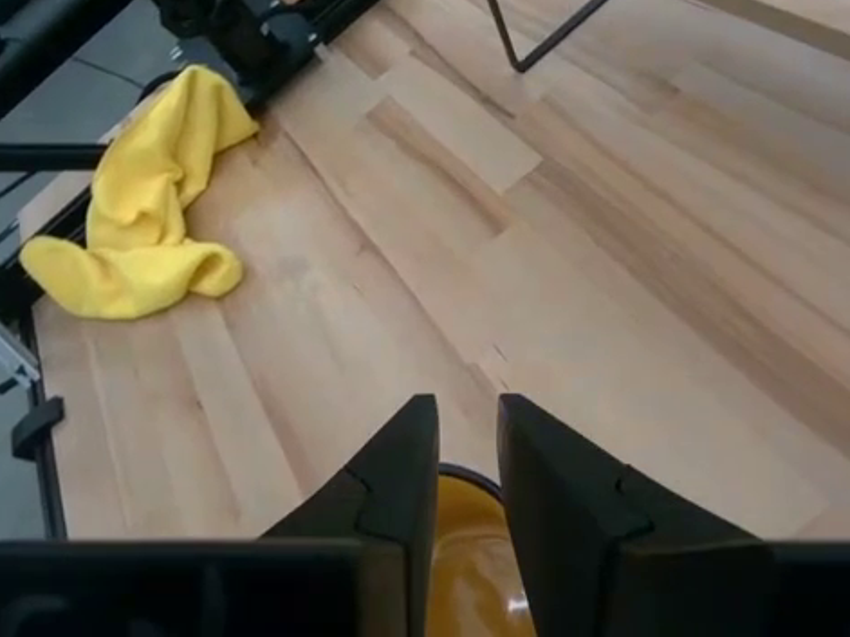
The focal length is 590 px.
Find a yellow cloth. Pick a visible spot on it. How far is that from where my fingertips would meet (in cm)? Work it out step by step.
Where the fingertips would meet: pixel (477, 416), depth: about 10.9 cm
Yellow cloth: pixel (121, 278), depth: about 54.3 cm
Ahead = object depth - fingertip depth = 54.3 - 10.9 = 43.4 cm
Right of the fingertips: about -28.6 cm
Down from the fingertips: about -5.3 cm
Total distance = sqrt(ahead^2 + right^2 + down^2) = sqrt(43.4^2 + (-28.6)^2 + (-5.3)^2) = 52.2 cm
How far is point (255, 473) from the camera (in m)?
0.410
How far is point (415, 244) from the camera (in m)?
0.442
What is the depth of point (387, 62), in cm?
55.6
